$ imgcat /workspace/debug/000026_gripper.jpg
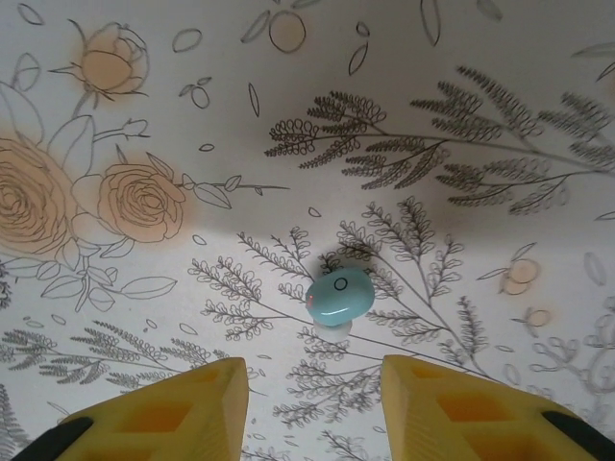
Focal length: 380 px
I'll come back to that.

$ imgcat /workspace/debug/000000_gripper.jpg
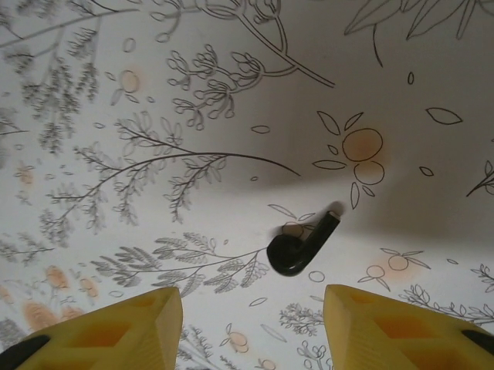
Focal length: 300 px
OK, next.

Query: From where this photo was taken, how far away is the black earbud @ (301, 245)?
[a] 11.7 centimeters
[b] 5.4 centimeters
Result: [a]
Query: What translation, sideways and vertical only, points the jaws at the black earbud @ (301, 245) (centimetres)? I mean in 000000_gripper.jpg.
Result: Right by 1.9 centimeters, up by 0.1 centimeters
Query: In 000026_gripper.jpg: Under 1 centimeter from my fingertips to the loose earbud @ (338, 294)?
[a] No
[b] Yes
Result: [a]
